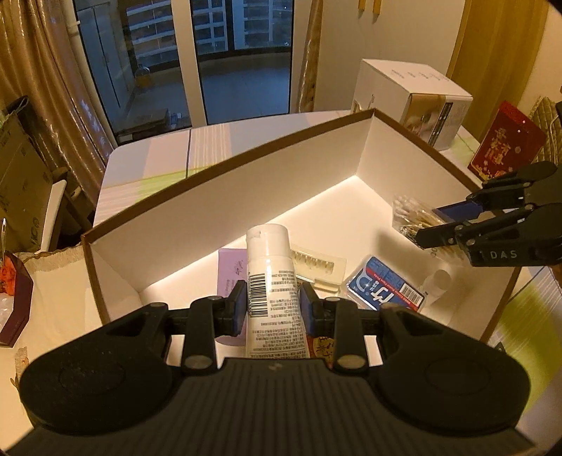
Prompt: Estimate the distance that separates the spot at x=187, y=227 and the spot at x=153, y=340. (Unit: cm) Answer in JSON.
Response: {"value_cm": 18.2}

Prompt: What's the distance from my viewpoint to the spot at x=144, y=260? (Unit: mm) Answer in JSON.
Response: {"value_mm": 232}

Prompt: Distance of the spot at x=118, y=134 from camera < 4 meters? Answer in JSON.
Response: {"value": true}

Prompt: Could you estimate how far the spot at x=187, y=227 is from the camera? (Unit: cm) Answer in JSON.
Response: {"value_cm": 24.0}

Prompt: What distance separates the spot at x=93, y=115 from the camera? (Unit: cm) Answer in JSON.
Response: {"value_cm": 106.7}

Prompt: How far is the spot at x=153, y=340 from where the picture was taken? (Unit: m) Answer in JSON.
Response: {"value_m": 0.068}

